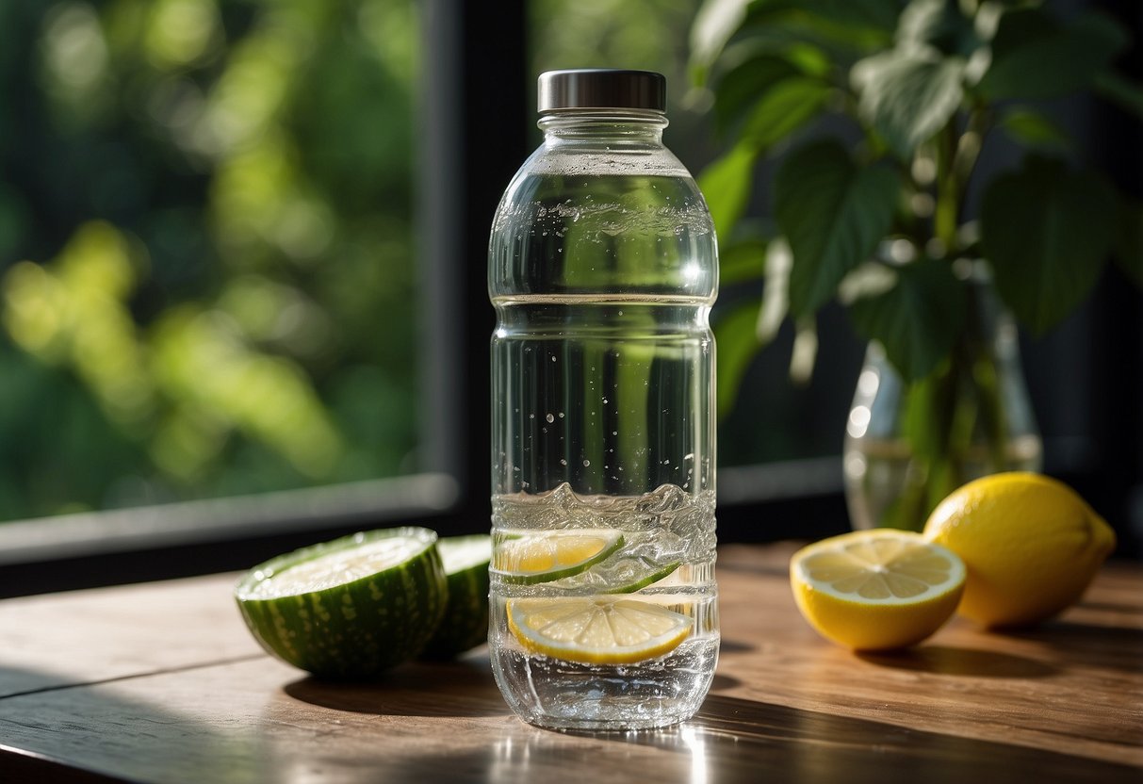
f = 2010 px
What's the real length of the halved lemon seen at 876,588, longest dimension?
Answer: Approximately 0.066 m.
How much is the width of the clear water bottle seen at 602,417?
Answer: Approximately 0.075 m.
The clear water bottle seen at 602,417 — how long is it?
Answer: Approximately 0.226 m.
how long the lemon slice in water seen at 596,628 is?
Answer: Approximately 0.059 m.
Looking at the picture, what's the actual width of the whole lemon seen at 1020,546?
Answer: Approximately 0.062 m.
